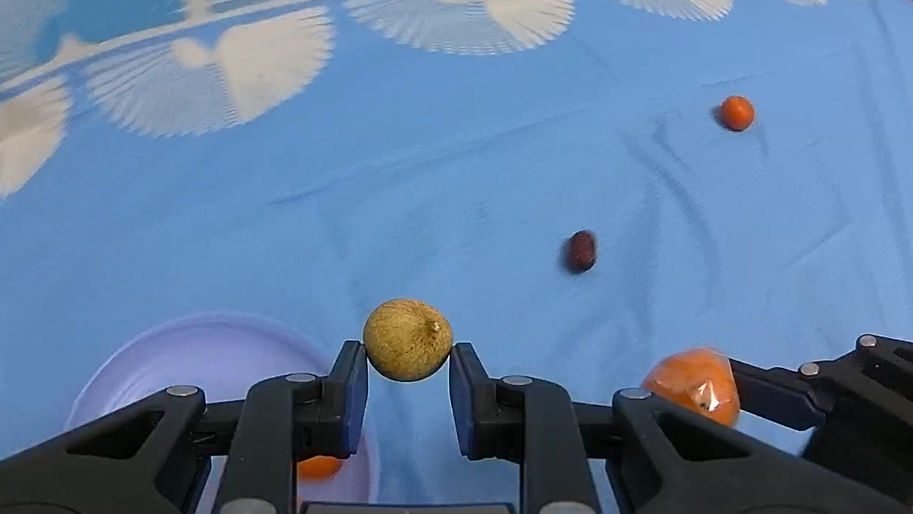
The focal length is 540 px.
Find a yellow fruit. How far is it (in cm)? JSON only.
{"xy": [404, 336], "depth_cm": 14.7}
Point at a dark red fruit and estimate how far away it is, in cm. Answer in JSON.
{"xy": [582, 244], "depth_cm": 37.9}
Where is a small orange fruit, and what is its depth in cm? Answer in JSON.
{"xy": [737, 112], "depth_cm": 46.4}
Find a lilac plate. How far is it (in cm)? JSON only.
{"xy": [222, 356], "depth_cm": 32.6}
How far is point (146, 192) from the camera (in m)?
0.432
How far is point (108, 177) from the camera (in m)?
0.443
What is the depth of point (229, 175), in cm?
44.3
